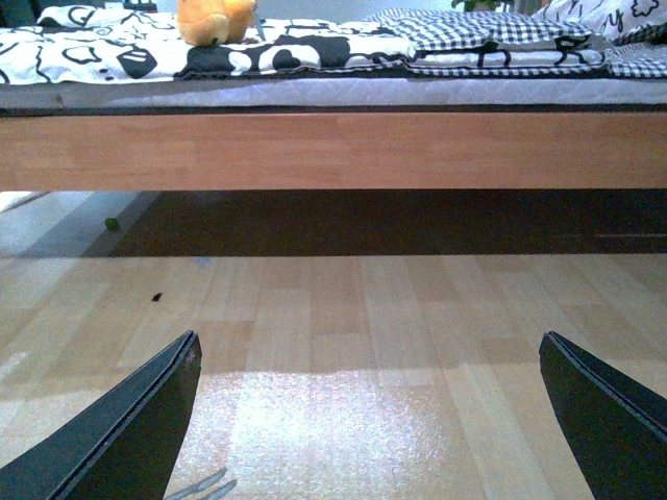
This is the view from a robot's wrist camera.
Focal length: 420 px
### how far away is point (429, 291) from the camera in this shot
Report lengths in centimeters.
Approximately 102 centimeters.

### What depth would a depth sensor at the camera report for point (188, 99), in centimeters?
Approximately 86 centimeters.

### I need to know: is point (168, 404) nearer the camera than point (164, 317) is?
Yes.

